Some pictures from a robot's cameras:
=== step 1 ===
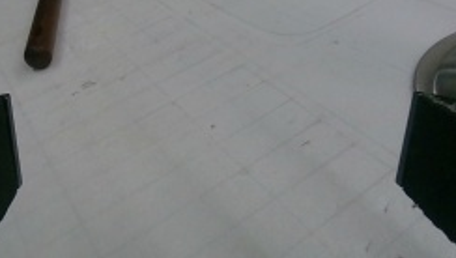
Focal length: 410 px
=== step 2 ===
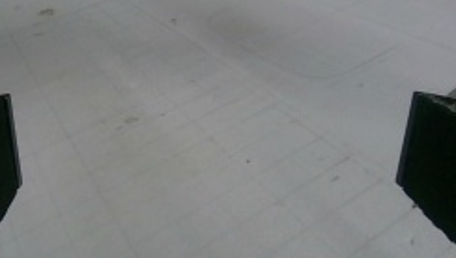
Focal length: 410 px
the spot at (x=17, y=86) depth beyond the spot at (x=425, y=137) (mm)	205
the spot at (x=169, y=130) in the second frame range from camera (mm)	249
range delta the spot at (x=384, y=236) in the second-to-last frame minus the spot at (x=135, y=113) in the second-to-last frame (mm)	-50
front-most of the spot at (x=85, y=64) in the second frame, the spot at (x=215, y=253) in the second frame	spot at (x=215, y=253) in the second frame
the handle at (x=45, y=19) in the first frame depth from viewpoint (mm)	262
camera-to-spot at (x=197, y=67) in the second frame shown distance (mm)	301
